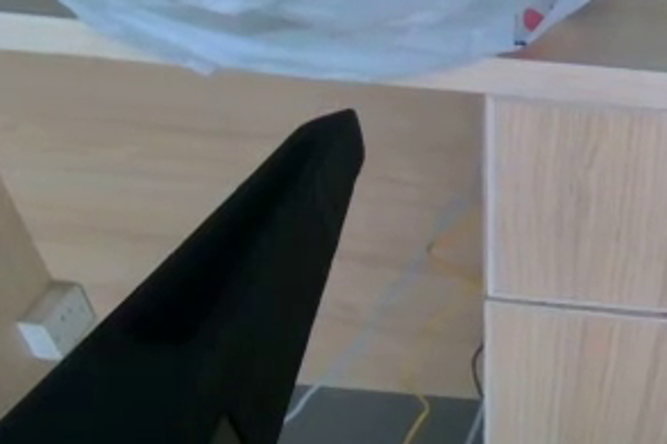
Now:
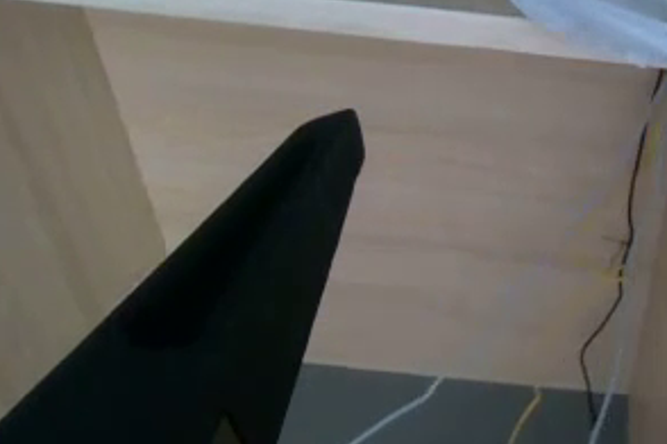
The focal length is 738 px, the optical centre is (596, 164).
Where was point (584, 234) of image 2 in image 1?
[456, 240]
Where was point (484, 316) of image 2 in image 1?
[369, 324]
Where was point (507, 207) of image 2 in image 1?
[375, 213]
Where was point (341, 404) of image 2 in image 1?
hidden
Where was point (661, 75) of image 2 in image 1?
hidden
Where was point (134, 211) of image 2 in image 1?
out of view
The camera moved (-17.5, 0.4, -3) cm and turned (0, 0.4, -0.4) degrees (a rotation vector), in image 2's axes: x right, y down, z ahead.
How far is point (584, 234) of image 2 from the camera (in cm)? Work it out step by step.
Same point in image 1: (456, 240)
Lens distortion: small
Corrected for the turn = (456, 240) rotated by (0, -0.4, 0.4) degrees = (450, 239)
Disparity in x = 450 − 584 = -134 px
Pixels from centre = 450 − 596 = -146 px
Depth = (focal length × move right − pixels from centre × move ahead) ÷ disparity = (738 × (-17.5) − (-146) × (-3)) ÷ (-134) = (-12915 − 438) ÷ (-134) = -13353 ÷ (-134) = 99.6 cm
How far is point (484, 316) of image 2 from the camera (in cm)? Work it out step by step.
Same point in image 1: (369, 324)
Lens distortion: small
Corrected for the turn = (369, 324) rotated by (0, -0.4, 0.4) degrees = (362, 323)
Disparity in x = 362 − 484 = -122 px
Pixels from centre = 362 − 596 = -234 px
Depth = (focal length × move right − pixels from centre × move ahead) ÷ disparity = (738 × (-17.5) − (-234) × (-3)) ÷ (-122) = (-12915 − 702) ÷ (-122) = -13617 ÷ (-122) = 111.6 cm
